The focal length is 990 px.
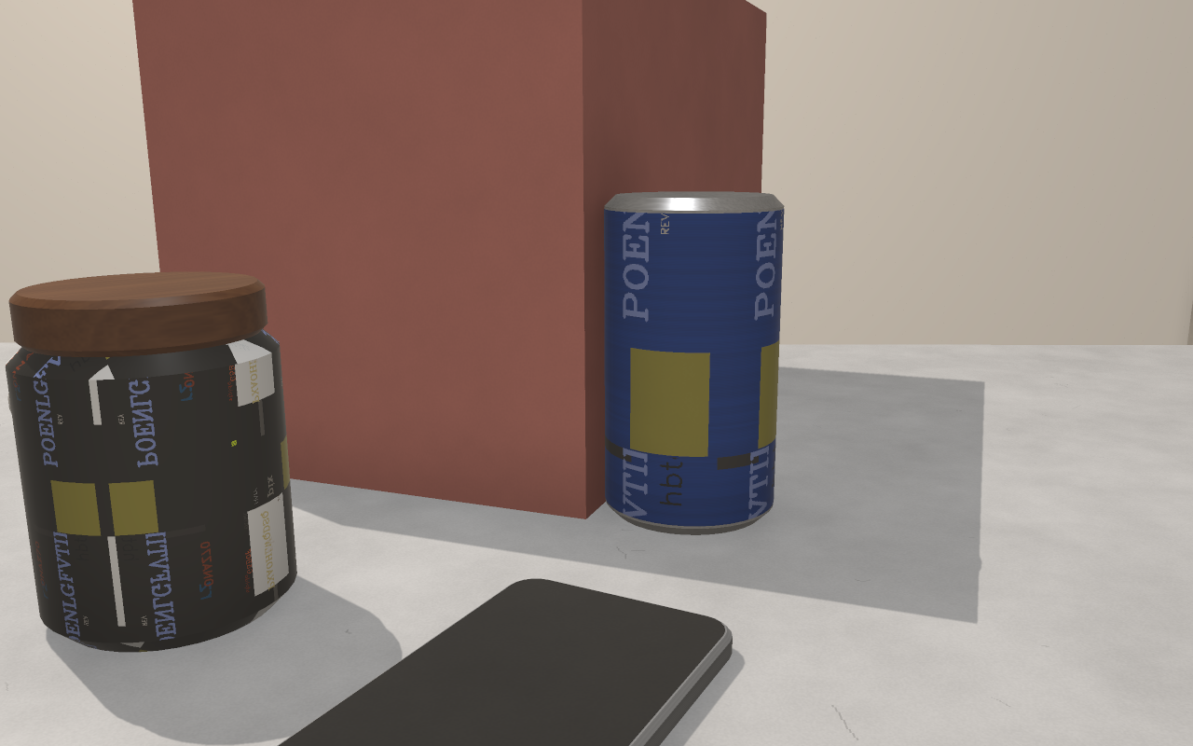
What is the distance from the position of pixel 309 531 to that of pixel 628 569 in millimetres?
123

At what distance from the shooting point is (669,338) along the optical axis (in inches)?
13.52

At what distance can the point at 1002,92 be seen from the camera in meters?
3.72

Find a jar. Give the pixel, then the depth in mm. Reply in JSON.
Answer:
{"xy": [151, 456], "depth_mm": 263}

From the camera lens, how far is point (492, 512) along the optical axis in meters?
0.39

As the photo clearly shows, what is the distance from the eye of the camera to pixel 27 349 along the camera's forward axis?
0.872 ft

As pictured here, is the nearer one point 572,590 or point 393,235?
point 572,590

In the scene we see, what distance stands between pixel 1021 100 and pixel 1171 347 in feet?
11.20

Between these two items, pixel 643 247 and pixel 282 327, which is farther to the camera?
pixel 282 327

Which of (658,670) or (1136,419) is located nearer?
(658,670)

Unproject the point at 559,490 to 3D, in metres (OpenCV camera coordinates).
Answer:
(-0.014, 0.045, 0.380)

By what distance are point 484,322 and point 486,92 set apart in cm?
8.4

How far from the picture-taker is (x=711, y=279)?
1.107 feet

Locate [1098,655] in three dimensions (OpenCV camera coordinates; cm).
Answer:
(14.0, 7.9, 27.4)

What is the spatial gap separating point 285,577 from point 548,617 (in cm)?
8.5

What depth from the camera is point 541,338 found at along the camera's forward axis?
0.37 metres

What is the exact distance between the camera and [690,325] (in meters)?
0.34

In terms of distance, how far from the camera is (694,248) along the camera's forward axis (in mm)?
335
